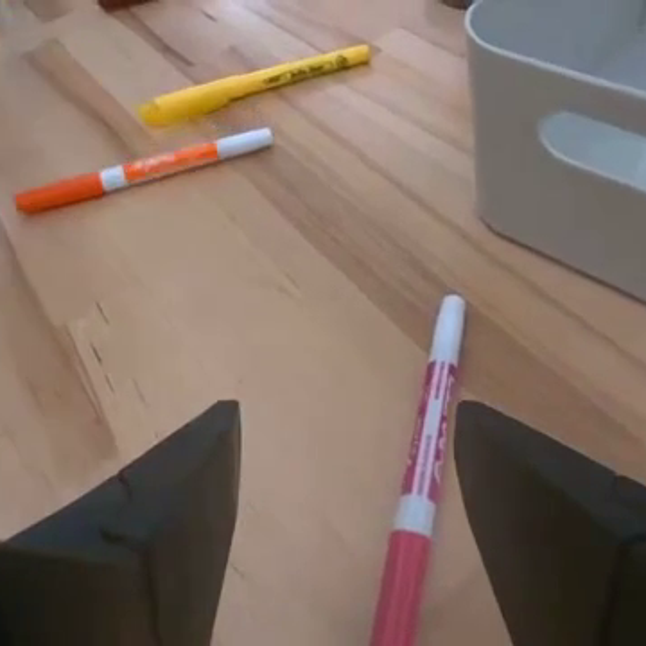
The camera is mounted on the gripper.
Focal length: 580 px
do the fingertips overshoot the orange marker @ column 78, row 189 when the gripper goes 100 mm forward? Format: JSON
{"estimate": false}
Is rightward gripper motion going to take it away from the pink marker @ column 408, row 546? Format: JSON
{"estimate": false}
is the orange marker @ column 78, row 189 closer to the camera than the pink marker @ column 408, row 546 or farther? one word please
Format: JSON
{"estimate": "farther"}
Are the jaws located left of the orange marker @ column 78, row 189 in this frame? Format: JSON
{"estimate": false}
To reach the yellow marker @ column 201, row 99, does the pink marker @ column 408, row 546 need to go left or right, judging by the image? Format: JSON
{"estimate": "left"}
